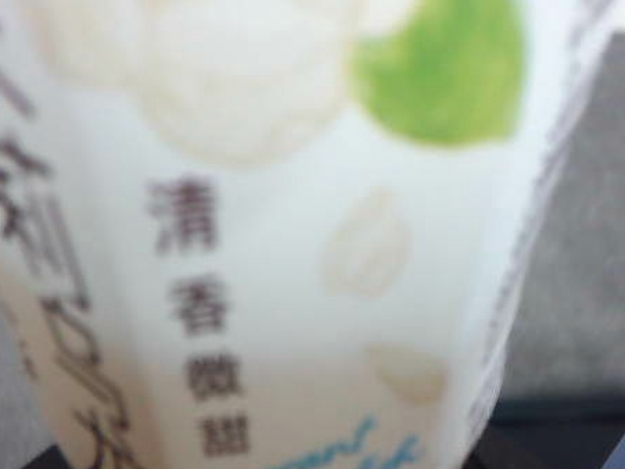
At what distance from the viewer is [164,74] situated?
4.3cm

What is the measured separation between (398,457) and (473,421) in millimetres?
16

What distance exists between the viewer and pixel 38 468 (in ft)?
0.287

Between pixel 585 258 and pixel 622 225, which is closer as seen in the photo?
pixel 585 258

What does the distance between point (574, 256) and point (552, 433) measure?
0.139 metres

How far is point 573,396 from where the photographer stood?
1.017 feet

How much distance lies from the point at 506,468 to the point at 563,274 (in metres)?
0.313

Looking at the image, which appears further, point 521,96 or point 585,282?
point 585,282

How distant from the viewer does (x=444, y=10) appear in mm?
46

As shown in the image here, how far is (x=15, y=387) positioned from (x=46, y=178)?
0.820 feet

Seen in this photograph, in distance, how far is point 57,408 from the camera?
6.1 centimetres

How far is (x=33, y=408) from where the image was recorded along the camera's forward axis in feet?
0.837

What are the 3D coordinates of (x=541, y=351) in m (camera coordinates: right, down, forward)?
(0.117, 0.060, 0.328)

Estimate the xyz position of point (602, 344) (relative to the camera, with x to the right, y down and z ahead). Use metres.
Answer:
(0.152, 0.058, 0.339)

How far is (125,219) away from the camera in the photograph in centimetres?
4.6

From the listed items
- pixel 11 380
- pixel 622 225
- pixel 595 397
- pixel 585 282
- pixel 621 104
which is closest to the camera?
pixel 11 380

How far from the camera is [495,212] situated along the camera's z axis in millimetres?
57

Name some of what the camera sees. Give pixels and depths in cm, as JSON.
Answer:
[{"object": "white flowered label", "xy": [244, 197], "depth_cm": 4.7}]
